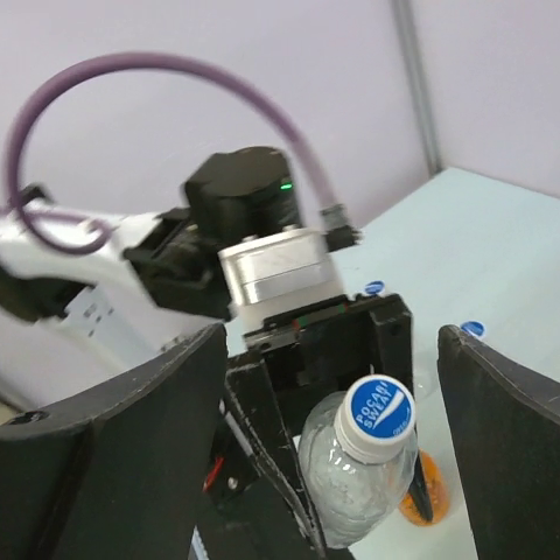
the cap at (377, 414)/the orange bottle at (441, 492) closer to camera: The cap.
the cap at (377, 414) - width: 0.03 metres.
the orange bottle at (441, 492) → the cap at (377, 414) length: 0.41 metres.
